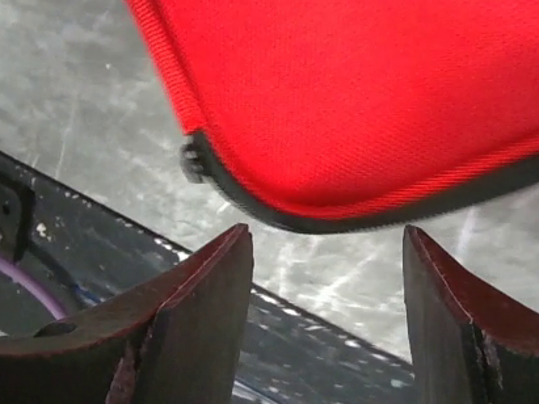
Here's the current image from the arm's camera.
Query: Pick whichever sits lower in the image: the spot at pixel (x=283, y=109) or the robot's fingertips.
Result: the robot's fingertips
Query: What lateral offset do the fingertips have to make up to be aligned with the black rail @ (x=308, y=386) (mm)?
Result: 15 millimetres to the left
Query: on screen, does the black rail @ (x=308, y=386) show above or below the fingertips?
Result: below
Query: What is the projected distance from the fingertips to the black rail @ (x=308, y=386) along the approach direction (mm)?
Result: 13 millimetres
